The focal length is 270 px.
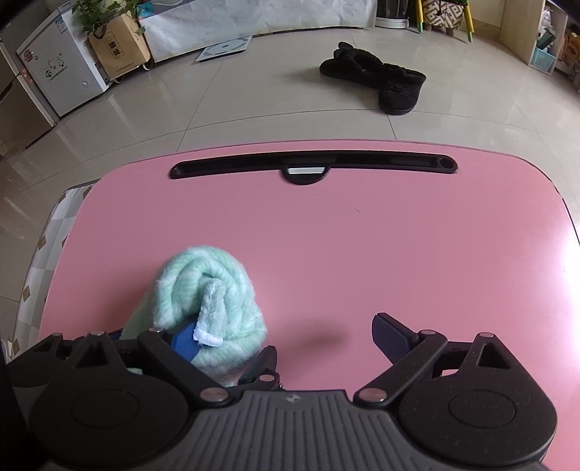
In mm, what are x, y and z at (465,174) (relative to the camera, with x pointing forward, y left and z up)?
(209, -162, 72)

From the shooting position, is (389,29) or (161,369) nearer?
(161,369)

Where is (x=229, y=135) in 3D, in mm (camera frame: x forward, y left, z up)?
(686, 175, 322)

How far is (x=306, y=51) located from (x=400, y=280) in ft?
3.67

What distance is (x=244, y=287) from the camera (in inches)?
4.94

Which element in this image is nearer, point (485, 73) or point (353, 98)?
point (353, 98)

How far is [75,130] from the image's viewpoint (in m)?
1.00

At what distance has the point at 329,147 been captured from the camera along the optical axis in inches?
9.53

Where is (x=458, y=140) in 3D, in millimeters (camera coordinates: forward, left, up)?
(579, -443, 298)

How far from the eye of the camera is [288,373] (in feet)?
0.53

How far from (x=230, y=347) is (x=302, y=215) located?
127mm

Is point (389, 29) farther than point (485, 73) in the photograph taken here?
Yes

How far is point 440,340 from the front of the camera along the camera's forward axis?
0.270ft

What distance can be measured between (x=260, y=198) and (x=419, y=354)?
0.18 meters

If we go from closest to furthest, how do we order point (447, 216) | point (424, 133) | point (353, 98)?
point (447, 216) < point (424, 133) < point (353, 98)

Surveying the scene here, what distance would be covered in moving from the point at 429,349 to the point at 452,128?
2.503 ft

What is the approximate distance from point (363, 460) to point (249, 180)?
231 millimetres

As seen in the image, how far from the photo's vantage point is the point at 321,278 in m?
0.19

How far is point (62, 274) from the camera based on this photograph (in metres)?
0.23

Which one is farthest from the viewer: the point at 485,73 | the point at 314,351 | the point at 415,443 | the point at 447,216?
the point at 485,73

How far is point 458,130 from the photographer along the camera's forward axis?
0.60 metres

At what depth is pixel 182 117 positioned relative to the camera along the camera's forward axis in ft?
2.56

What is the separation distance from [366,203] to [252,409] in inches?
7.33
